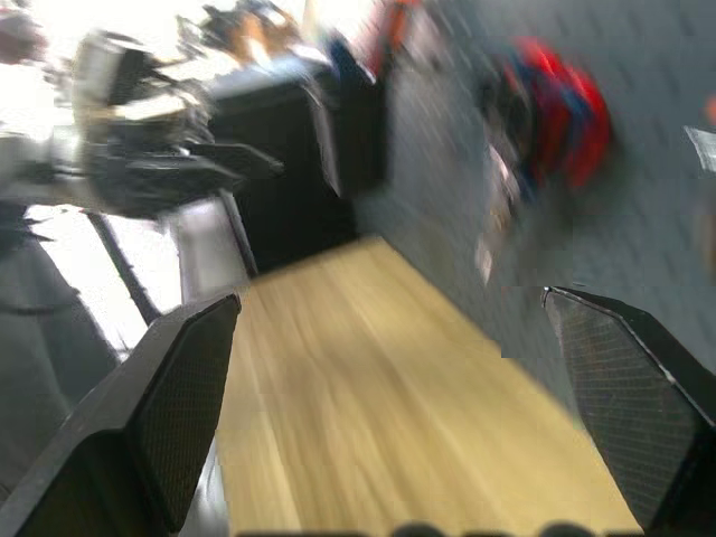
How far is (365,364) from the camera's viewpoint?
0.511m

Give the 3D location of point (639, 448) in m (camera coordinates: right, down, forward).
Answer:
(0.048, 0.030, 0.072)

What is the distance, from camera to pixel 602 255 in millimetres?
315

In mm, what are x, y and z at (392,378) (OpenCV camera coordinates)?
(45, 122, 486)

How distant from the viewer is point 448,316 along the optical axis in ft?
1.801

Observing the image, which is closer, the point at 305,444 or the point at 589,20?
the point at 589,20

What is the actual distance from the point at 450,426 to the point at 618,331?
1.238 ft

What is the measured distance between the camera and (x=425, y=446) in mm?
411

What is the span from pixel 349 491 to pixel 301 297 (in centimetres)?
31.6

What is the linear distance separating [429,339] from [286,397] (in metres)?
0.177

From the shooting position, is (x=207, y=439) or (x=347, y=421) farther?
(x=347, y=421)

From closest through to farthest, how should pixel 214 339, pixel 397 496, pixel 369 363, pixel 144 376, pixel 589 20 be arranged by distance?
pixel 144 376
pixel 214 339
pixel 589 20
pixel 397 496
pixel 369 363

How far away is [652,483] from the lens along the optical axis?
69 mm

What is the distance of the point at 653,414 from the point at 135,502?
8.1 centimetres

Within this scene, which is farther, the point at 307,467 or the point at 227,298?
the point at 307,467

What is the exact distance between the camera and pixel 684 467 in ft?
0.208

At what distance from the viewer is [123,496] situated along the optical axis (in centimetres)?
6.2

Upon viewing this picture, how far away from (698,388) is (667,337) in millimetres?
13

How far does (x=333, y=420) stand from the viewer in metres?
0.454

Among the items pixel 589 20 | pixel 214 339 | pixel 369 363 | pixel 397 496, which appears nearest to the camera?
pixel 214 339

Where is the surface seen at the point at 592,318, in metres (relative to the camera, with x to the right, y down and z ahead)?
(0.048, 0.010, 0.086)

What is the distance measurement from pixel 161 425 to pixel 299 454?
391mm

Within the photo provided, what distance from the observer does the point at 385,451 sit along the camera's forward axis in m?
0.415
